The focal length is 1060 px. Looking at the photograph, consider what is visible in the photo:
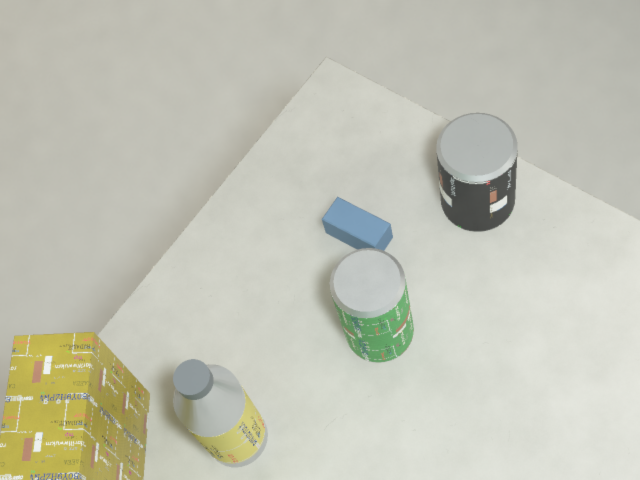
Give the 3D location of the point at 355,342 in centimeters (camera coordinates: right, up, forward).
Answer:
(3.3, -9.4, 97.4)

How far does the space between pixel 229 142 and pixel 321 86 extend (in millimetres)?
983

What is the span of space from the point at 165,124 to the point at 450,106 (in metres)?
0.578

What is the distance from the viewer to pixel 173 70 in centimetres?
222.3

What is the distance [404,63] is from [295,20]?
0.857 ft

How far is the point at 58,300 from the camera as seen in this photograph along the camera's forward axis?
6.632 feet

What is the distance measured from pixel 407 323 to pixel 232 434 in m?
0.189

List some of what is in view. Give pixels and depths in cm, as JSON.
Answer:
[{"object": "bottle", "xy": [219, 413], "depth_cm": 87.0}]

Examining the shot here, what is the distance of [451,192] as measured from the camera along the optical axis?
3.279 ft

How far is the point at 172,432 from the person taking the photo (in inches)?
39.71

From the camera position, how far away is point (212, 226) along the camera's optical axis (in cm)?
110.1

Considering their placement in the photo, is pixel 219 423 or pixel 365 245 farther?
pixel 365 245

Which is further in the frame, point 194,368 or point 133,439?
point 133,439

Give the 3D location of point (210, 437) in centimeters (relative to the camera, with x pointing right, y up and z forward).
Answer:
(-9.2, -16.6, 89.4)

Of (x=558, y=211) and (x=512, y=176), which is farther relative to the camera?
(x=558, y=211)

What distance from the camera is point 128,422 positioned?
0.957 meters

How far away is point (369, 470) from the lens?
96.6 cm

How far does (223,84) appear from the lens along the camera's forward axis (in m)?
2.189
